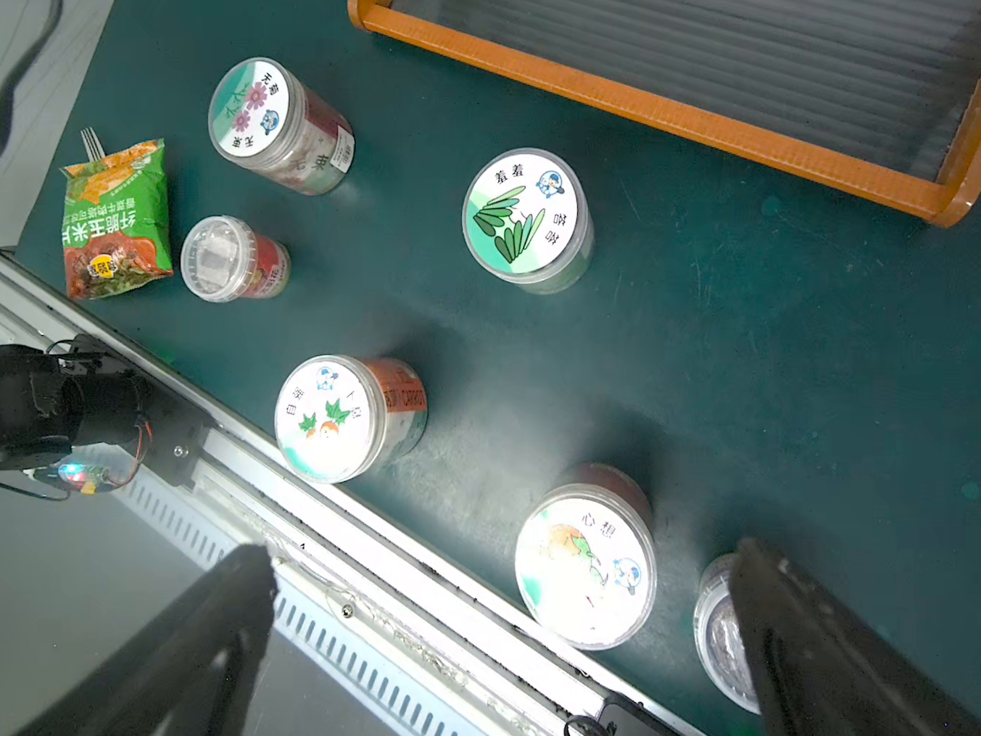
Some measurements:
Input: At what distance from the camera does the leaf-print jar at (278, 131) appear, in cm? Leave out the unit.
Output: 38.5
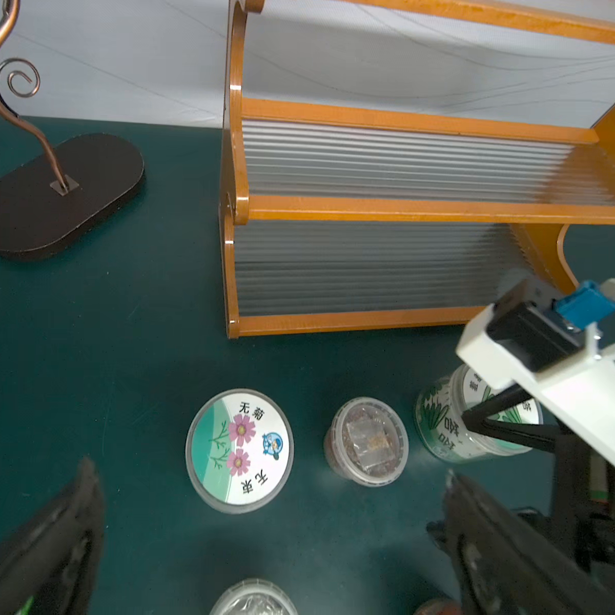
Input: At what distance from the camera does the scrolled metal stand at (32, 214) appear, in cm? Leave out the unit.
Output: 40.9
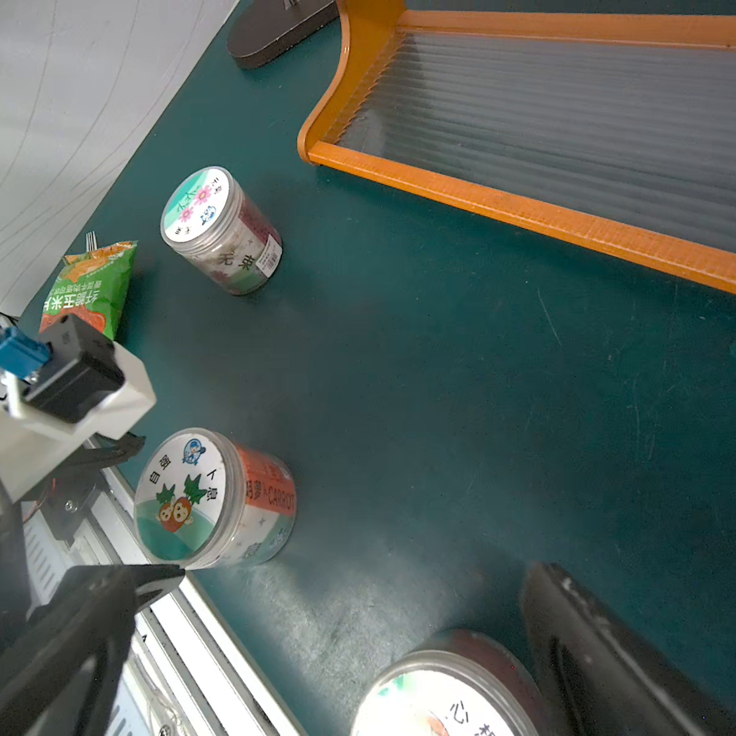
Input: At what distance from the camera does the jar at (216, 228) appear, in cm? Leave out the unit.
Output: 36.4
